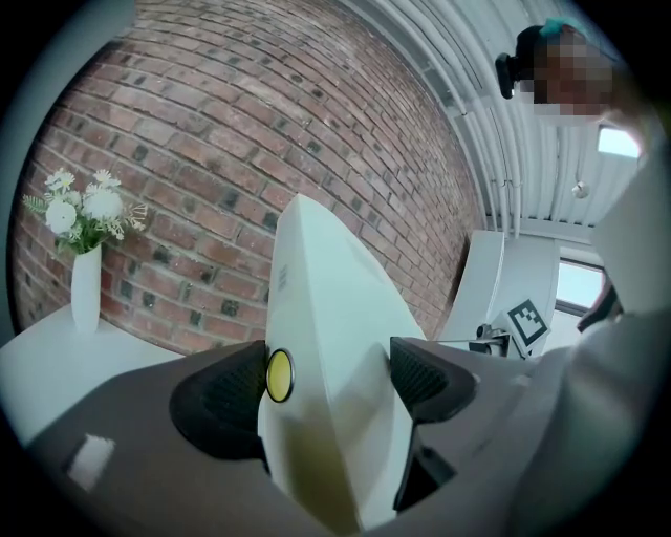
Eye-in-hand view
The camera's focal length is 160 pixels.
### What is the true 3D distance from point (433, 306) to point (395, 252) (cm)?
62.8 cm

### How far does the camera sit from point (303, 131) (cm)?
35.0 cm

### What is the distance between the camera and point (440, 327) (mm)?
1140 mm

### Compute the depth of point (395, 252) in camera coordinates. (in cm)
61.8 cm

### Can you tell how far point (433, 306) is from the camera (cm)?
94.5 cm

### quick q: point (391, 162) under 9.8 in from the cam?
No

